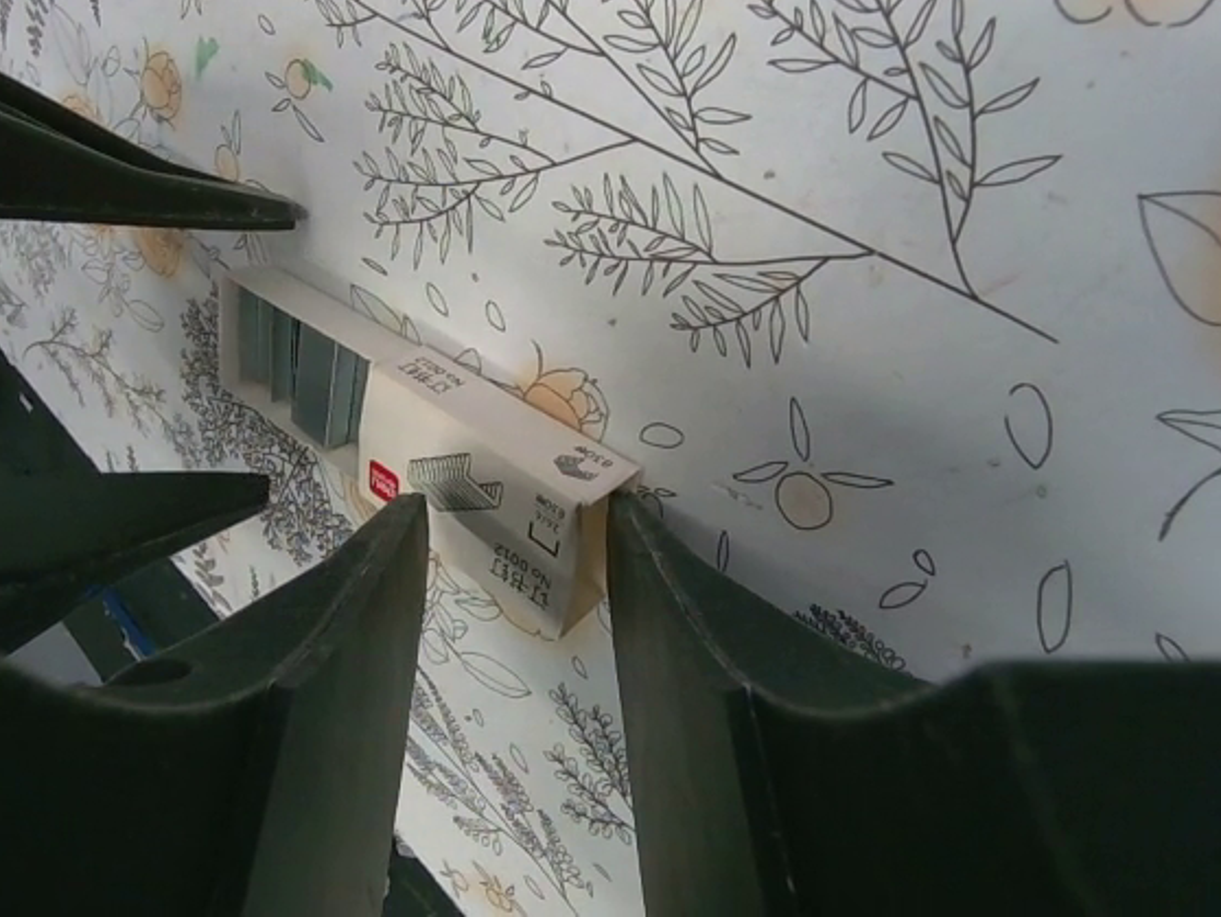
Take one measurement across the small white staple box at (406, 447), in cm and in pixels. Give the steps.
Physical size ≈ 3.1 cm
Endpoints: (377, 499), (454, 364)
Apparent size = √((454 - 377)² + (499 - 364)²) = 155 px
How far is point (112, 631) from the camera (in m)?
0.352
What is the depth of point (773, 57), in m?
0.115
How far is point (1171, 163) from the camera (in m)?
0.090
